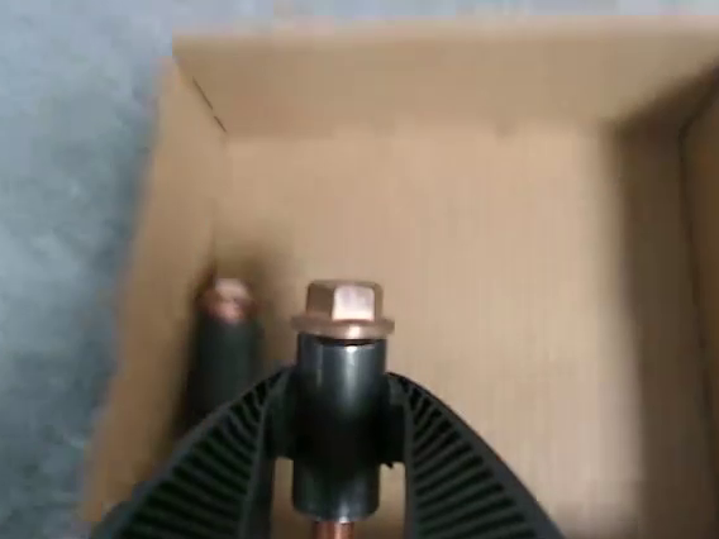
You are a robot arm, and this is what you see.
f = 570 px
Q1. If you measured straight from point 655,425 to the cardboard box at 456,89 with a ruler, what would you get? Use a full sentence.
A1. The real-world distance between point 655,425 and the cardboard box at 456,89 is approximately 111 millimeters.

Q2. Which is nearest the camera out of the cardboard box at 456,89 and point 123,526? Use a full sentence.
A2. Between the cardboard box at 456,89 and point 123,526, the one more in the foreground is point 123,526.

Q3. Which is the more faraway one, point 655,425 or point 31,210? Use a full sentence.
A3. Between point 655,425 and point 31,210, the object deeper in the scene is point 31,210.

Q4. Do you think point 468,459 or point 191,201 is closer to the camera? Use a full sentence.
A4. In the comparison between point 468,459 and point 191,201, the closer to the camera is point 468,459.

